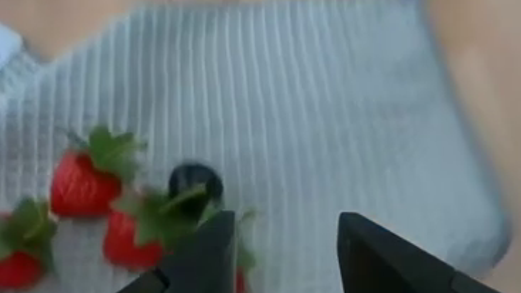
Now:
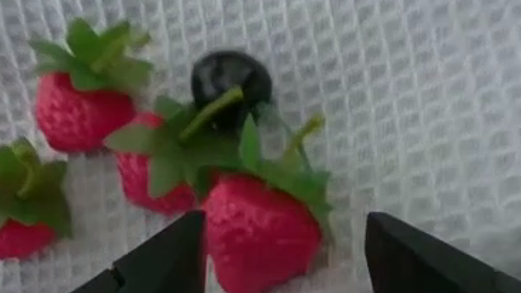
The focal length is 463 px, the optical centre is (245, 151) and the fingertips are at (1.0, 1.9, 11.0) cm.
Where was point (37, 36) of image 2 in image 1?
[59, 130]
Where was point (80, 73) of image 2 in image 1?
[95, 158]
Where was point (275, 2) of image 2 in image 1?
[232, 137]
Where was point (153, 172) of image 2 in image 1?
[138, 230]
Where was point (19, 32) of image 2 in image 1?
[46, 125]
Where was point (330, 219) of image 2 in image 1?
[252, 283]
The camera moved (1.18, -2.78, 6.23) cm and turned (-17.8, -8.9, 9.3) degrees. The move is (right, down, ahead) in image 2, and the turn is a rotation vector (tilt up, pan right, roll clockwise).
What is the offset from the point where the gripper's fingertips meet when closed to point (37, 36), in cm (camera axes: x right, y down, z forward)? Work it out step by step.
Match in image 1: (59, 130)
Lens distortion: small
Without the rotation = (59, 130) rotated by (17.8, 8.9, -9.3) degrees = (118, 10)
Shift in x = 118 - 37 = 81 px
Pixels from centre = 118 - 245 = -127 px
Depth = (focal length * move right - pixels from centre * move ahead) / shift = (463 * 1.18 - (-127) * 6.23) / 81 = (546.34 - (-791.21)) / 81 = 1337.55 / 81 = 16.5 cm
Right of the camera = (x - centre x) * depth / focal length = (37 - 245) * 16.5 / 463 = -7.4 cm
Down from the camera = (y - centre y) * depth / focal length = (36 - 151) * 16.5 / 463 = -4.1 cm
Offset = (right, down, depth) - fingertips = (-7.4, -4.1, 16.5) - (1.0, 1.9, 11.0) = (-8.4, -6.0, 5.5) cm
Between the fingers? no
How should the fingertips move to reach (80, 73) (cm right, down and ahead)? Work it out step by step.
Match in image 1: (95, 158)
Lens distortion: small
Without the rotation = (95, 158) rotated by (17.8, 8.9, -9.3) degrees = (159, 32)
Shift in x = 159 - 80 = 79 px
Pixels from centre = 159 - 245 = -86 px
Depth = (focal length * move right - pixels from centre * move ahead) / shift = (463 * 1.18 - (-86) * 6.23) / 79 = (546.34 - (-535.78)) / 79 = 1082.12 / 79 = 13.7 cm
Right of the camera = (x - centre x) * depth / focal length = (80 - 245) * 13.7 / 463 = -4.9 cm
Down from the camera = (y - centre y) * depth / focal length = (73 - 151) * 13.7 / 463 = -2.3 cm
Offset = (right, down, depth) - fingertips = (-4.9, -2.3, 13.7) - (1.0, 1.9, 11.0) = (-5.9, -4.2, 2.7) cm
Between the fingers? no
